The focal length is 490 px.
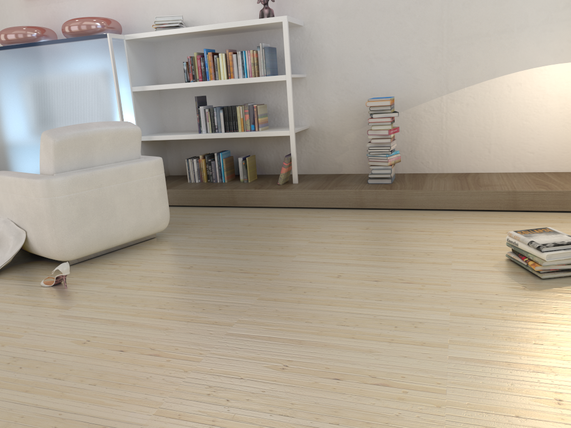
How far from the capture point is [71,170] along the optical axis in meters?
3.08

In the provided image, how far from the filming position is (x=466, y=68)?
411cm

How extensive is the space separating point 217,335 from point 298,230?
5.06 ft

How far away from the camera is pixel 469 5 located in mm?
3988

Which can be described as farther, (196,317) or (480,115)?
(480,115)

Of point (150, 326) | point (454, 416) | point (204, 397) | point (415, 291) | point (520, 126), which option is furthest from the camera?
point (520, 126)

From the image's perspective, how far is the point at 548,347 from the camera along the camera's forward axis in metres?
1.83

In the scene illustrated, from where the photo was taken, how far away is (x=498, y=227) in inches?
129

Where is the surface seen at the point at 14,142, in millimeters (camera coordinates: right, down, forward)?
(-2746, -720, 5005)

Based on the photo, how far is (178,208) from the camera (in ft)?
14.7

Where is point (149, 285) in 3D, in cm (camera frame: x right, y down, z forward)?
(-75, 39, 271)

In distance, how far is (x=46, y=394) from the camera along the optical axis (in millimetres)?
1755

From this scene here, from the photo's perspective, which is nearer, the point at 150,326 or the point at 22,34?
the point at 150,326

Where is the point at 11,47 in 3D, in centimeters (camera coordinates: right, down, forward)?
(-261, -159, 471)

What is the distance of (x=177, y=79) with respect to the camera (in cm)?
499

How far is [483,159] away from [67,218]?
331 cm

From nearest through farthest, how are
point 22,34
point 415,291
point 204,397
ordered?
point 204,397, point 415,291, point 22,34

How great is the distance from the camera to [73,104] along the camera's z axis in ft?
15.3

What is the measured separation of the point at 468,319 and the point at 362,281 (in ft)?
1.98

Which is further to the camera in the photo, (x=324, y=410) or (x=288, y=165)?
(x=288, y=165)

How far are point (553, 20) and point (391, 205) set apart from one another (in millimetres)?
1898

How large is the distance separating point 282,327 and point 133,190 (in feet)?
5.43

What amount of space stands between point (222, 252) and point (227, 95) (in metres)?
2.21
